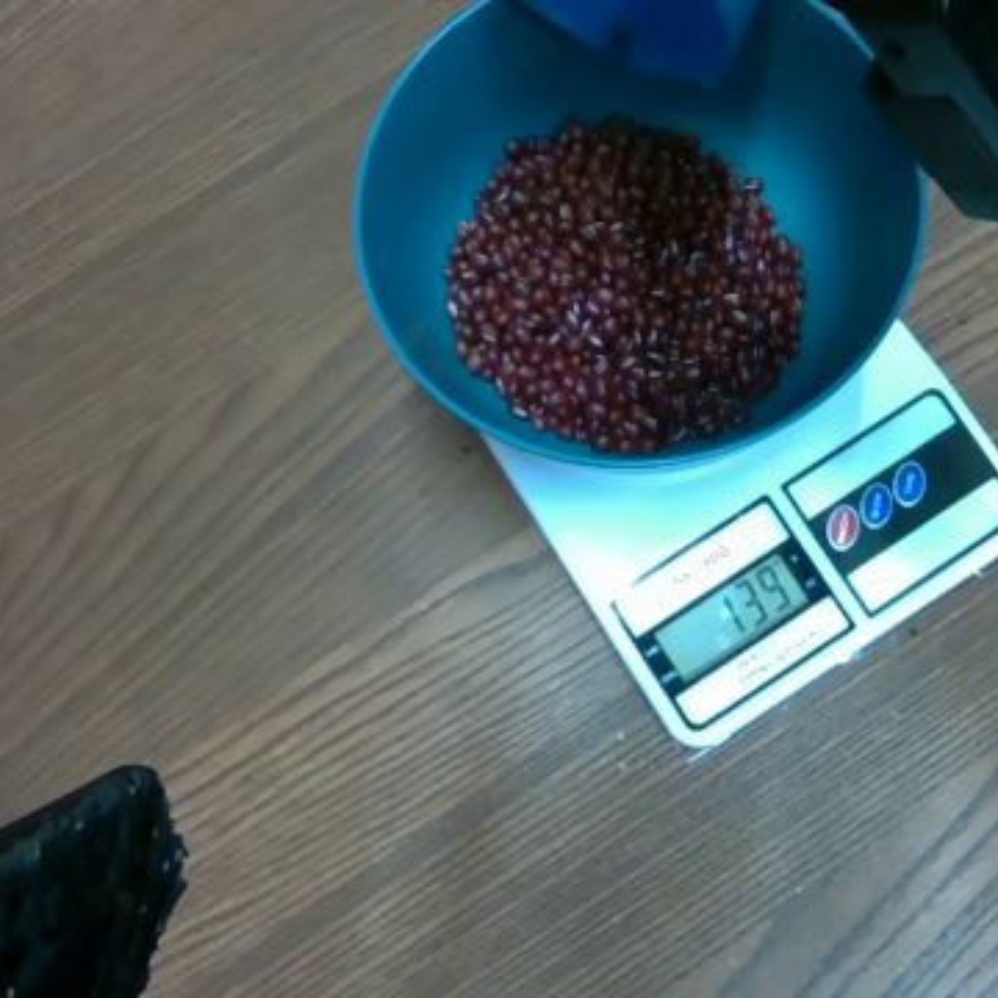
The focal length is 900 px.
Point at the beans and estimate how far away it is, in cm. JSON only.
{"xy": [627, 278], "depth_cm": 30.4}
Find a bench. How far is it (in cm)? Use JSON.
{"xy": [59, 500], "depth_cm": 36.3}
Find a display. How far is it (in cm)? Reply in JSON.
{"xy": [747, 602], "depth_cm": 31.6}
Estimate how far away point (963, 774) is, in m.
0.313
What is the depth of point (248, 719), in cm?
33.6
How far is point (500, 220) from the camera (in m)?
0.313
